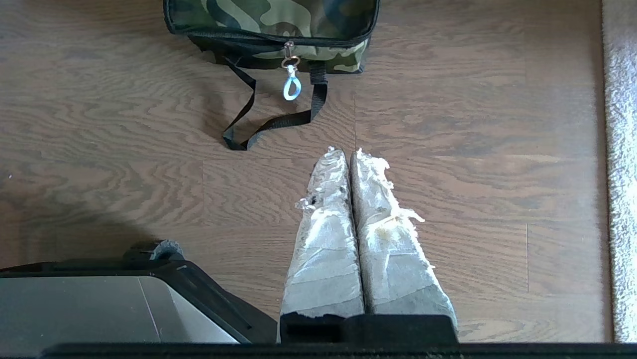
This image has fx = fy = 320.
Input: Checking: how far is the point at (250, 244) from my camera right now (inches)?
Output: 25.0 inches
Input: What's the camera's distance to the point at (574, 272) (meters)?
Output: 0.597 meters
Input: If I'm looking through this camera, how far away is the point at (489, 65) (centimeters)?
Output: 60.6 centimeters
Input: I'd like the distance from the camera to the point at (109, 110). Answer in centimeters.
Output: 65.3 centimeters
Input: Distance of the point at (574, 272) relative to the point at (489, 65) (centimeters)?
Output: 42.3 centimeters
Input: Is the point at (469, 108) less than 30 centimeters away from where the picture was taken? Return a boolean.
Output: false
